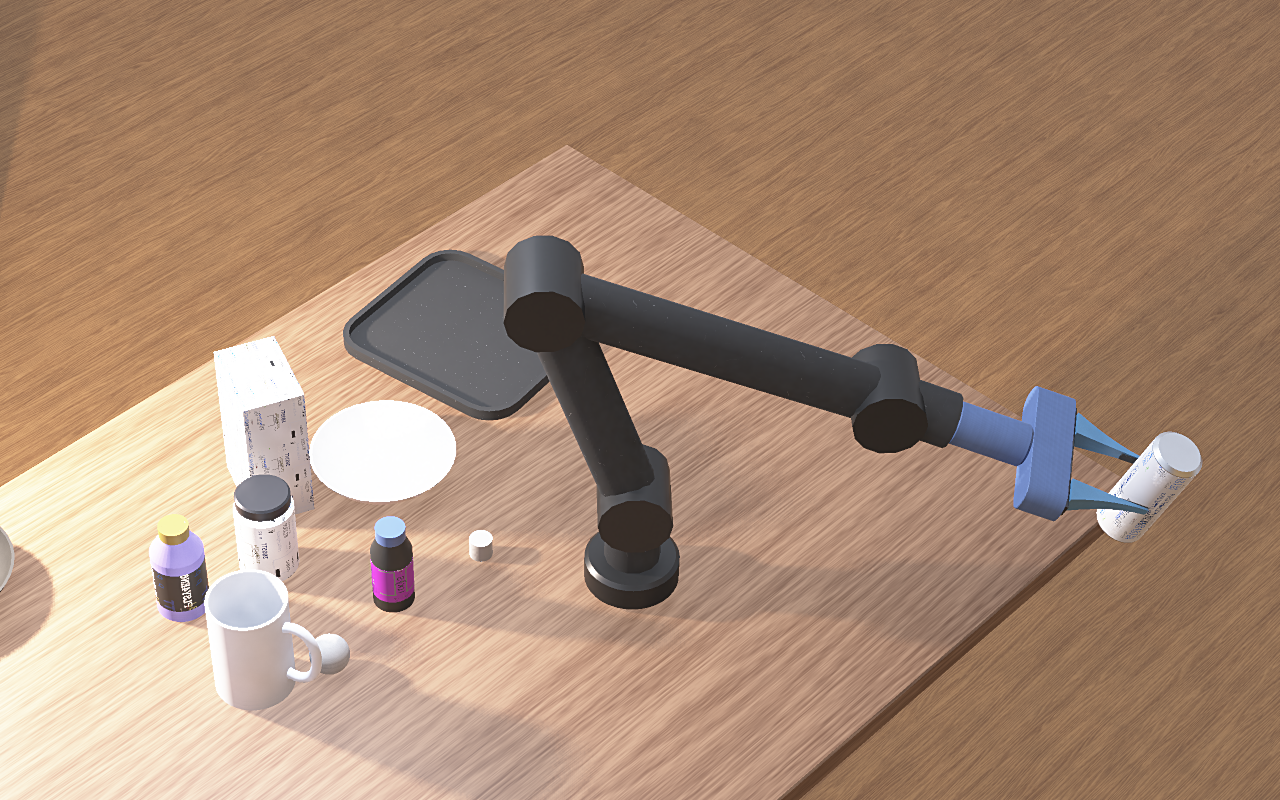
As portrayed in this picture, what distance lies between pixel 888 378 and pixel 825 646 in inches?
11.04

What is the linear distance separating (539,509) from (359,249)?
1.48 metres

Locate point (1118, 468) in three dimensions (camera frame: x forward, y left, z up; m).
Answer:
(3.677, -0.707, -0.101)

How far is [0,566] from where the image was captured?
8.196ft

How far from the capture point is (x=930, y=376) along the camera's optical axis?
2.78 m

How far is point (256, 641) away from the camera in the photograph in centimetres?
233.1

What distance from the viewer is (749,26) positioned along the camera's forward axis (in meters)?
4.50

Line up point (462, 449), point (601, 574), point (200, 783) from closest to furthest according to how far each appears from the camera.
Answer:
point (200, 783)
point (601, 574)
point (462, 449)

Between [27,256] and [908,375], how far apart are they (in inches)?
78.48

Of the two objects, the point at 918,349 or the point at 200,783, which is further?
the point at 918,349

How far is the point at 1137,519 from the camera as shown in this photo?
2.48 m

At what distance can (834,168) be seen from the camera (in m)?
4.20

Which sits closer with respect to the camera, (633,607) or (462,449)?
(633,607)

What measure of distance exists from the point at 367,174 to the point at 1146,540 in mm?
1437

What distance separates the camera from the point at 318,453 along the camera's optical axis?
262.5 cm

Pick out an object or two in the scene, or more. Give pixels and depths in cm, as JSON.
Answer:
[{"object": "cylinder", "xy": [481, 545], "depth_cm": 253.5}, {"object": "can", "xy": [1151, 485], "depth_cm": 243.5}]

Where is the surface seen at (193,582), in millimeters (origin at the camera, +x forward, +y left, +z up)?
(2447, 439, -179)

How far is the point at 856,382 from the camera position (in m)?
2.39
